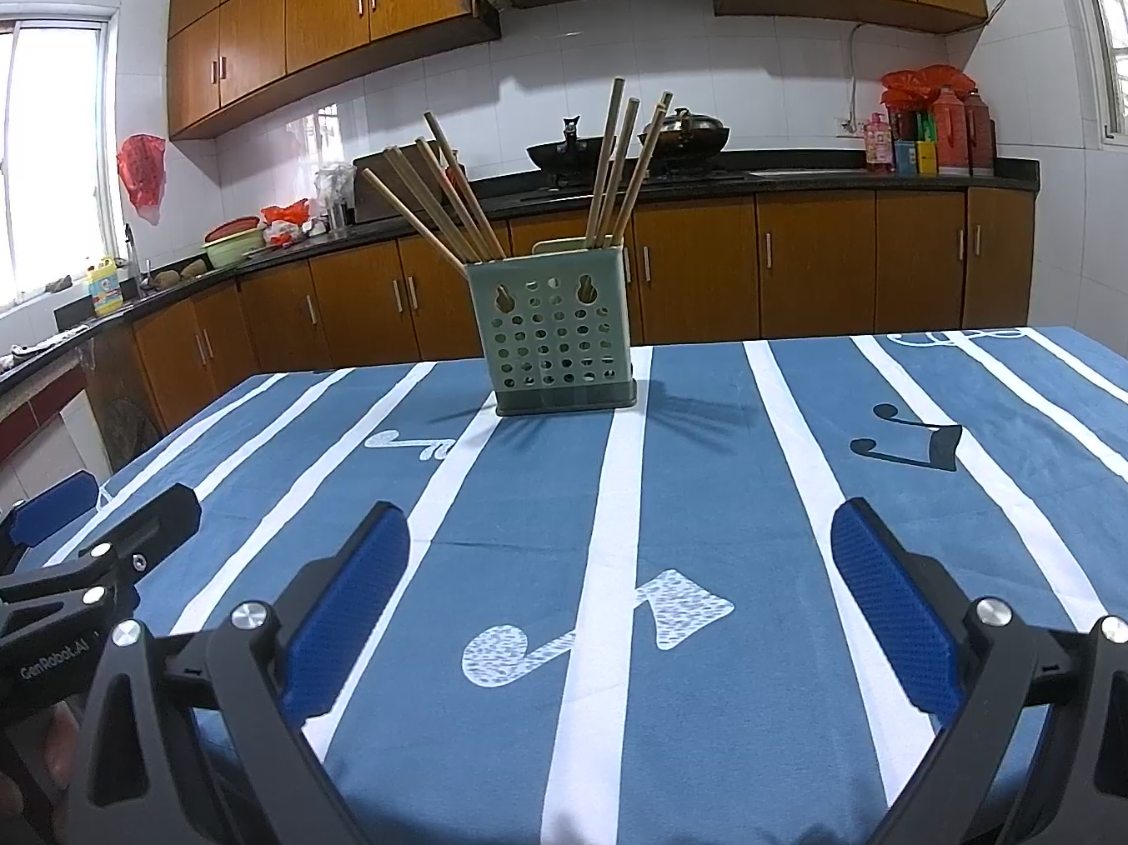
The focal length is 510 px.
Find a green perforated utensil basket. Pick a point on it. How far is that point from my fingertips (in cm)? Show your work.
Where the fingertips would meet: pixel (626, 506), depth ≈ 12.9 cm
Green perforated utensil basket: pixel (551, 312), depth ≈ 42.4 cm
Forward = object depth - fingertip depth = 42.4 - 12.9 = 29.5 cm
Right of the fingertips ≈ -6.0 cm
Down from the fingertips ≈ -8.0 cm
Total distance = sqrt(forward^2 + right^2 + down^2) = sqrt(29.5^2 + (-6.0)^2 + (-8.0)^2) = 31.1 cm
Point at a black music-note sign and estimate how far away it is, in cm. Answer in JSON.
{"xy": [945, 437], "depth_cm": 34.4}
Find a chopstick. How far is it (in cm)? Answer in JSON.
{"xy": [463, 271], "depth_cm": 41.5}
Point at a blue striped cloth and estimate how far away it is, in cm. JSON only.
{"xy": [621, 681], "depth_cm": 19.8}
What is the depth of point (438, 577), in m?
0.27
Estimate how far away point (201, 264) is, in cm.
177.9
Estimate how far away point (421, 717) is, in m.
0.18
